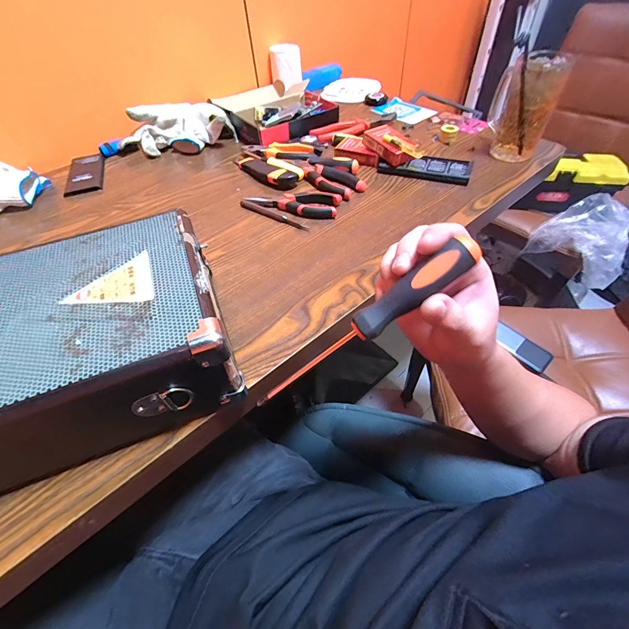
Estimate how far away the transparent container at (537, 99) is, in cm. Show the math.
Edges: (548, 51), (502, 161)
Real size ≈ 20.2 cm
Size in pixels = √((548 - 502)² + (161 - 51)²) = 119 px
Focal length ≈ 330 px
Depth = focal length · real size / size in pixels = 330 · 20.2 / 119 = 56.0 cm
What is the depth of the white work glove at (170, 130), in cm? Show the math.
Edges: (122, 143), (236, 136)
Real size ≈ 23.7 cm
Size in pixels = √((236 - 122)² + (143 - 136)²) = 114 px
Depth = focal length · real size / size in pixels = 330 · 23.7 / 114 = 68.6 cm
